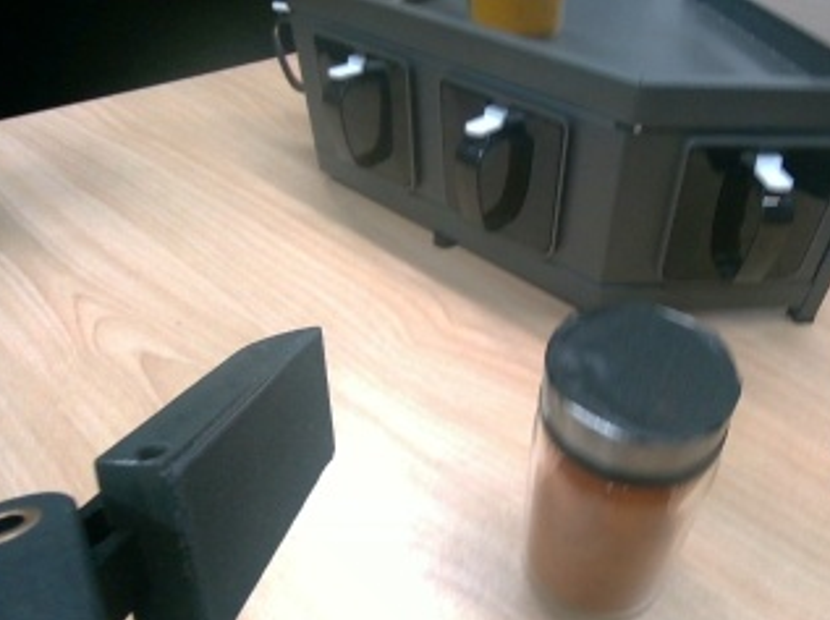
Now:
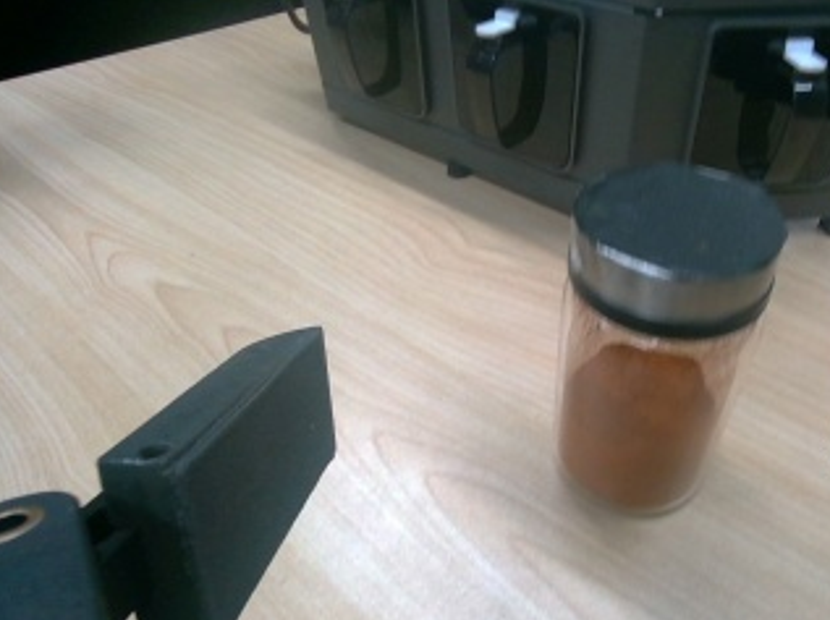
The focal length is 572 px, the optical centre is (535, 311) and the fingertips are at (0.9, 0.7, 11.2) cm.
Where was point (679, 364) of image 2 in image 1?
[637, 504]
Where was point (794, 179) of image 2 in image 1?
[764, 276]
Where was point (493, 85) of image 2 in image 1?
[479, 177]
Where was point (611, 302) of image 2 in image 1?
[576, 450]
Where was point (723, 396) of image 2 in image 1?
[678, 528]
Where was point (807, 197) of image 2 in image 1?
[777, 290]
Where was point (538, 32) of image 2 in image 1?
[525, 125]
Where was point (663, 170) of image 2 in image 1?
[632, 313]
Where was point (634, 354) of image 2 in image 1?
[596, 491]
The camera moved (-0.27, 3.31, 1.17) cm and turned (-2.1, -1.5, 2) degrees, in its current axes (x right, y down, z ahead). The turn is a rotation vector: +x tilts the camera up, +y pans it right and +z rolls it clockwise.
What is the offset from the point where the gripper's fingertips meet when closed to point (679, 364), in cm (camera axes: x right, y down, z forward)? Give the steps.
In image 1: (637, 504)
Lens distortion: small
Without the rotation = (637, 504) rotated by (2.1, 1.5, -2) degrees = (658, 478)
Shift in y = 478 − 364 = 114 px
Pixels from centre = 478 − 311 = 167 px
Depth = (focal length × move down − pixels from centre × move ahead) / shift = (572 × 3.31 − 167 × 1.17) / 114 = (1893.32 − 195.39) / 114 = 1697.93 / 114 = 14.9 cm
Right of the camera = (x − centre x) × depth / focal length = (679 − 535) × 14.9 / 572 = 3.8 cm
Down from the camera = (y − centre y) × depth / focal length = (364 − 311) × 14.9 / 572 = 1.4 cm
From the fingertips = (right, down, depth) − fingertips = (3.8, 1.4, 14.9) − (0.9, 0.7, 11.2) = (2.9, 0.7, 3.7) cm
Would closing now pinch that exact spot? no
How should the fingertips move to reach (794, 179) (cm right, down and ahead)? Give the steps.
In image 1: (764, 276)
Lens distortion: small
Without the rotation = (764, 276) rotated by (2.1, 1.5, -2) degrees = (781, 246)
Shift in y = 246 − 179 = 67 px
Pixels from centre = 246 − 311 = -65 px
Depth = (focal length × move down − pixels from centre × move ahead) / shift = (572 × 3.31 − (-65) × 1.17) / 67 = (1893.32 − (-76.05)) / 67 = 1969.37 / 67 = 29.4 cm
Right of the camera = (x − centre x) × depth / focal length = (794 − 535) × 29.4 / 572 = 13.3 cm
Down from the camera = (y − centre y) × depth / focal length = (179 − 311) × 29.4 / 572 = -6.8 cm
From the fingertips = (right, down, depth) − fingertips = (13.3, -6.8, 29.4) − (0.9, 0.7, 11.2) = (12.4, -7.5, 18.2) cm
Would closing now pinch that exact spot? no
